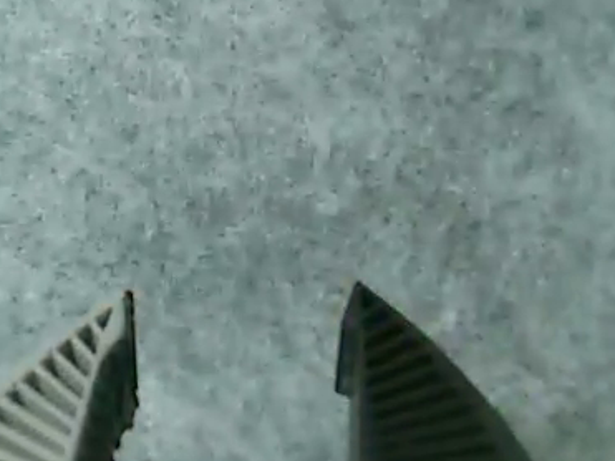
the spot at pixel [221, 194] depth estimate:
6in
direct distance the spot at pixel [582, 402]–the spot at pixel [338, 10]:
4in
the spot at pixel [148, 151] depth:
6in
